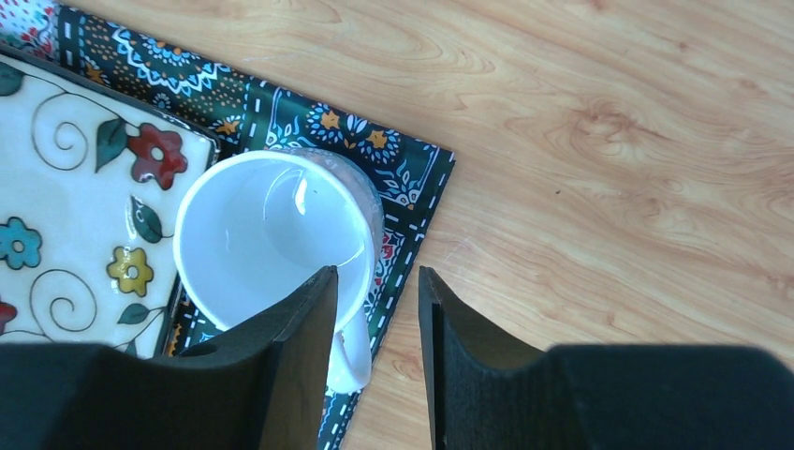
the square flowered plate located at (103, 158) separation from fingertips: 8.2 inches
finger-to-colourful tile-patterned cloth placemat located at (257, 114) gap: 5.7 inches
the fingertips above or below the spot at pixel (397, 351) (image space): Above
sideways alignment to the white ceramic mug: Left 2.6 inches
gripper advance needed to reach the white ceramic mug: 3.3 inches
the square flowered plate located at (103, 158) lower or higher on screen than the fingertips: Higher
